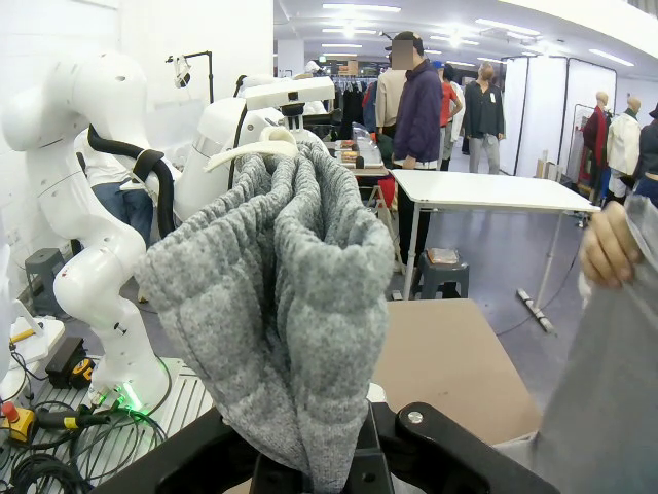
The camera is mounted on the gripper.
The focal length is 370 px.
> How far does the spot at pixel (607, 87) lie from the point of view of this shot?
Close to 3.75 m.
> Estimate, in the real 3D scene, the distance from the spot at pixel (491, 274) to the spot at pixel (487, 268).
Straight line: 0.10 m.
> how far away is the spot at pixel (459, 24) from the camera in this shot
It's roughly 4.68 m from the lens.
